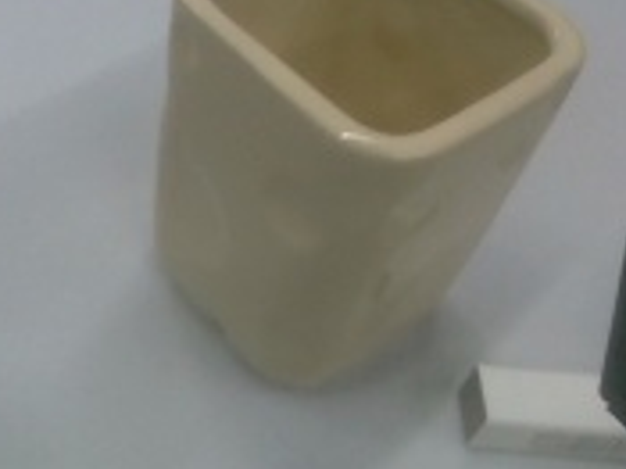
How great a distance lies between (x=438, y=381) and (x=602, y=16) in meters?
0.249

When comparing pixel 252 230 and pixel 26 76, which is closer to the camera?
pixel 252 230

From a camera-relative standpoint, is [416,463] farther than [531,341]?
No

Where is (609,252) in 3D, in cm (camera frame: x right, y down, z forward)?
(10.9, 0.7, 31.0)

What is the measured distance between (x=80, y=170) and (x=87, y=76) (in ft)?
0.173

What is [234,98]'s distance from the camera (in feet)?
0.574

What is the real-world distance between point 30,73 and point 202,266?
13.8cm

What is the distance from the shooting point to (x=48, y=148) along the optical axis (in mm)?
281

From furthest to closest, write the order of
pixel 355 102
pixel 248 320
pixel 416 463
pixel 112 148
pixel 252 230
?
pixel 112 148
pixel 355 102
pixel 416 463
pixel 248 320
pixel 252 230

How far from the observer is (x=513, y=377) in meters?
0.240

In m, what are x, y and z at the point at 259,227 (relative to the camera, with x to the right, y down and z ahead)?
(-0.014, -0.002, 0.190)

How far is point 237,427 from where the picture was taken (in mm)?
230

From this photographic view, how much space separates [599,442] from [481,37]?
0.122 m

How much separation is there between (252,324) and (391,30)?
97 mm

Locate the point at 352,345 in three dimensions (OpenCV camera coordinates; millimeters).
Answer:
(10, 32, 227)

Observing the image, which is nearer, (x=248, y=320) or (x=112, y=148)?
(x=248, y=320)

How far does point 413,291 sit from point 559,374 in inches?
2.11

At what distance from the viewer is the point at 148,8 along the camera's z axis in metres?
0.347

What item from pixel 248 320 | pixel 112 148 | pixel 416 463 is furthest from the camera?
pixel 112 148

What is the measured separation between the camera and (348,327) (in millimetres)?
212

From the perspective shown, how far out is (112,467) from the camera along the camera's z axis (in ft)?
0.700

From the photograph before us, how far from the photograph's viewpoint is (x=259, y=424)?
232mm

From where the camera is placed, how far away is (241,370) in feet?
0.795
